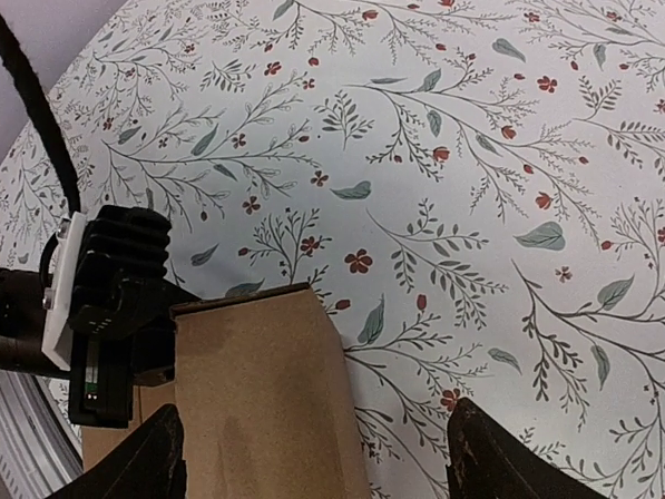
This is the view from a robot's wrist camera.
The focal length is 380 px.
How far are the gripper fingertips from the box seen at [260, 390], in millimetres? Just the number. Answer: 43
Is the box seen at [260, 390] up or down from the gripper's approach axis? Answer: down
